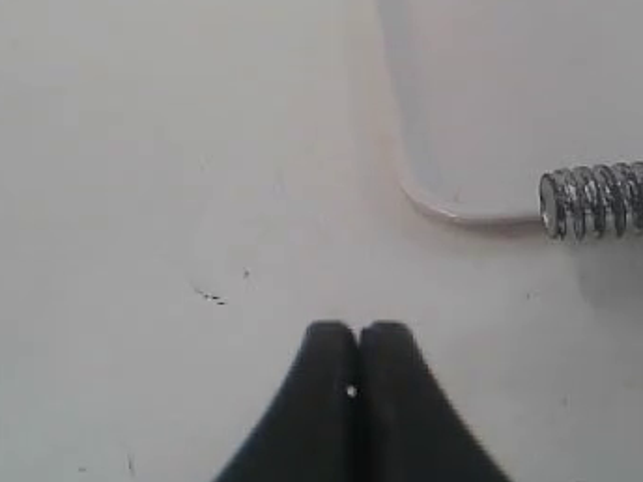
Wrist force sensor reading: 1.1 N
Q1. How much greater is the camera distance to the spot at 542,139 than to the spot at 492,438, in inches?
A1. 3.9

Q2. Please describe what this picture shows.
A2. The picture shows the dark fingers of a gripper above a white surface with small dark marks, with a pale, round-cornered item and a ridged silver object towards the right.

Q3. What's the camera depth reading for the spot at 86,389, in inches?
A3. 12.1

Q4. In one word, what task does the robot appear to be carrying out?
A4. Manipulation

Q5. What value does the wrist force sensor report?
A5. It reports 1.1 N.

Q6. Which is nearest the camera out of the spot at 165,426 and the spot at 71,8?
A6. spot at 165,426

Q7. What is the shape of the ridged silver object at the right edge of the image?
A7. It is cylindrical, with ridges running around it.

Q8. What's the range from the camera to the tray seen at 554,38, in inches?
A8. 17.5

